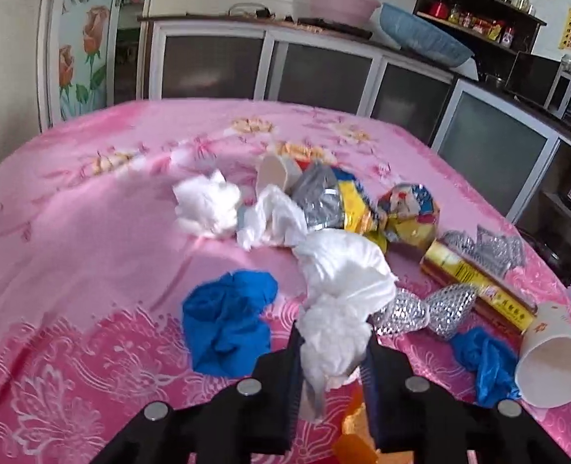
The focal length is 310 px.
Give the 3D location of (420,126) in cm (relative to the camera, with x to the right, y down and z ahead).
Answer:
(68.0, -56.3, 141.4)

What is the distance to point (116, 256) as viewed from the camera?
224mm

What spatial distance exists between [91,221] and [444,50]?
1.482 metres

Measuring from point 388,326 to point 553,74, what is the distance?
1404 mm

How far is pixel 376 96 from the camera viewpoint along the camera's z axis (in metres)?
1.255

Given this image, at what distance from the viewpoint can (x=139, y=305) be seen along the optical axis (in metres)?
0.194

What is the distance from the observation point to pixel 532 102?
3.042 ft

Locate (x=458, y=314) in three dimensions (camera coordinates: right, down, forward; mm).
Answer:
(125, 60, 192)

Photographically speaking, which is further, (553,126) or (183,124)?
(553,126)

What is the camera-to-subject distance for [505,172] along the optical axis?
3.376 ft

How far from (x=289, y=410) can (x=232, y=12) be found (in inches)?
67.30

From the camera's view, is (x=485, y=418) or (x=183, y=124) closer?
(x=485, y=418)

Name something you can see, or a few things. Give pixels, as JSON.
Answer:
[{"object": "pink floral tablecloth", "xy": [56, 237]}]

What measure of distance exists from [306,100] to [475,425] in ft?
4.192

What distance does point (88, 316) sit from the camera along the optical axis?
17.5cm

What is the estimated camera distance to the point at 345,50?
1.053 metres

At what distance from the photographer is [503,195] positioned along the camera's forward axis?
1.048 m

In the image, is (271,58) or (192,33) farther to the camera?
(271,58)
